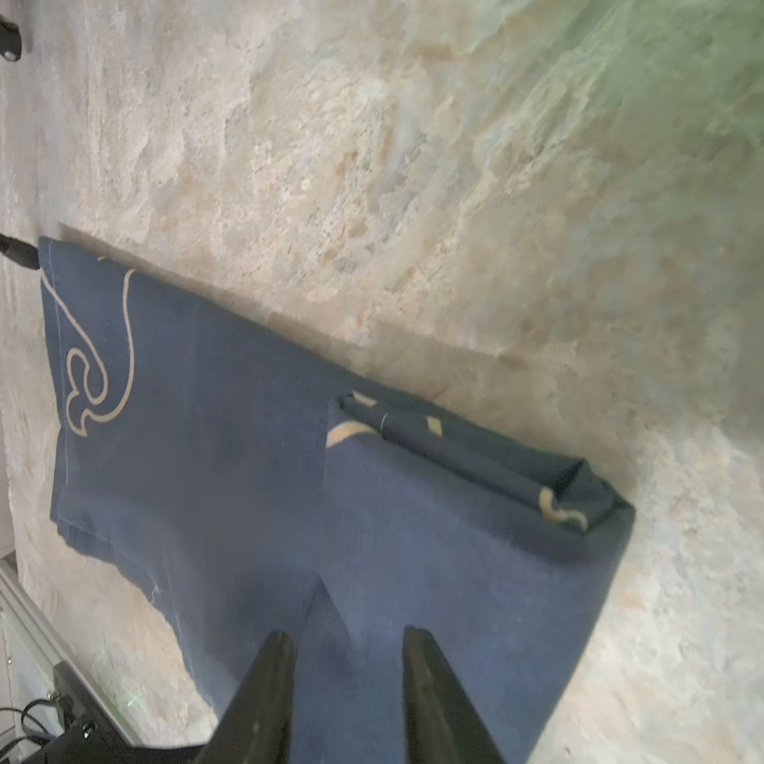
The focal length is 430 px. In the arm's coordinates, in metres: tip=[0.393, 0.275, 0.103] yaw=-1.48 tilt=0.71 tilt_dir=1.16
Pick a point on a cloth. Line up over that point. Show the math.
Cloth: pixel (291, 500)
Going straight down, the gripper lands at: (445, 554)
Offset right in the image ≈ -0.096 m
Offset up in the image ≈ -0.015 m, after correcting for the viewing angle (in raw pixels, the point is above the landing spot)
Image right, in the arm's axes = (cos(yaw), sin(yaw)) = (cos(-1.48), sin(-1.48)) = (0.091, -0.996)
Image up, in the arm's axes = (-sin(yaw), cos(yaw)) = (0.996, 0.091)
Move = offset right · image right + offset up · image up = -0.096 · (0.091, -0.996) + (-0.015) · (0.996, 0.091) = (-0.024, 0.094) m
Goal = tip + move = (0.393, 0.275) + (-0.024, 0.094) = (0.369, 0.369) m
Distance to move = √((-0.024)² + 0.094²) = 0.097 m
Lined up before the move (within 0.02 m)? 0.097 ≥ 0.02, so no
